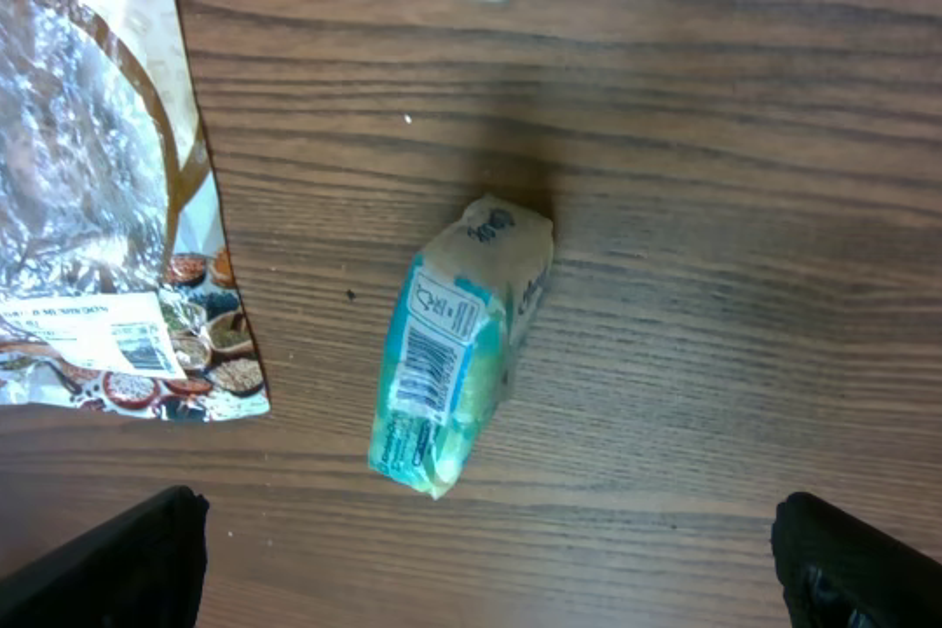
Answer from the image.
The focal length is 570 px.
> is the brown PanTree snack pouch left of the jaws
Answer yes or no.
Yes
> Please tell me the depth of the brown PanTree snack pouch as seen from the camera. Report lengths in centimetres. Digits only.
19.7
